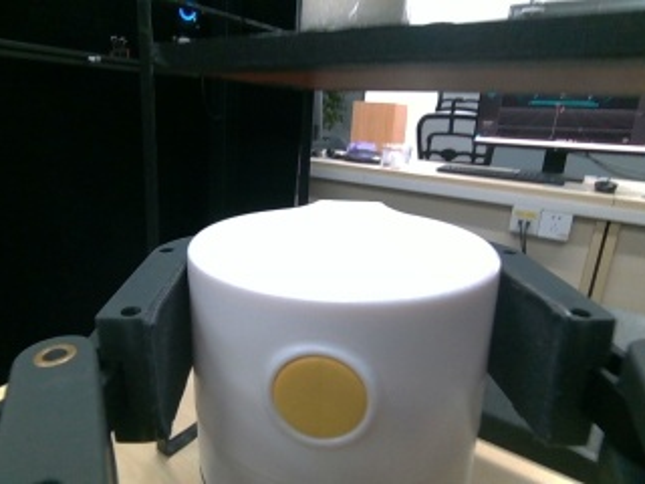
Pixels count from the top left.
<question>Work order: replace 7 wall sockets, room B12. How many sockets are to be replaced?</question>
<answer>7 wall sockets</answer>
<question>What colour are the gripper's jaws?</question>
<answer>Dark grey</answer>
<question>Depth to the spot at [341, 341], please. I need it in inches.</question>
<answer>Roughly 2.7 inches</answer>
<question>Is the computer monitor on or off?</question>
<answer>The monitor is on, showing a dark display.</answer>
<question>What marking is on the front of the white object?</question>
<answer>It has a round yellow spot with a pale rim around it.</answer>
